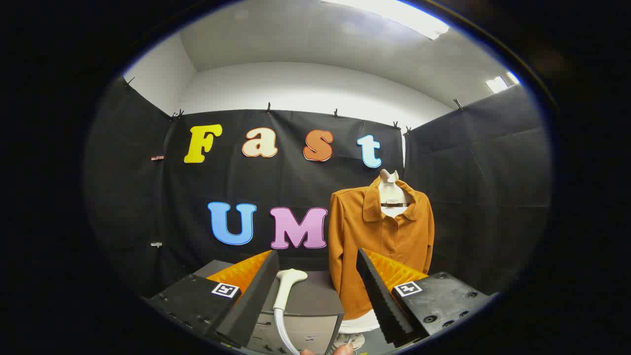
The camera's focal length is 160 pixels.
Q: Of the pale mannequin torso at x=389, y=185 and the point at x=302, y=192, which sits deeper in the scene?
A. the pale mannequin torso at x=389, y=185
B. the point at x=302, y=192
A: B. the point at x=302, y=192
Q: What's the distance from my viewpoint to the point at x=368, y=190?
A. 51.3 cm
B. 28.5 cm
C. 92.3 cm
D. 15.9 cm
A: A. 51.3 cm
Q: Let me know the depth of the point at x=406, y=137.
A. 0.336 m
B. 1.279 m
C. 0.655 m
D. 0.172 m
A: B. 1.279 m
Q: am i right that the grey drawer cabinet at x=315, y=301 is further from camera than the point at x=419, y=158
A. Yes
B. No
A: B. No
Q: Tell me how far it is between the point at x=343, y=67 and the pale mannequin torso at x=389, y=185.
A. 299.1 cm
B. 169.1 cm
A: B. 169.1 cm
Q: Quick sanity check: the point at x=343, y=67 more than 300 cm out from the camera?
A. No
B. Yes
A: A. No
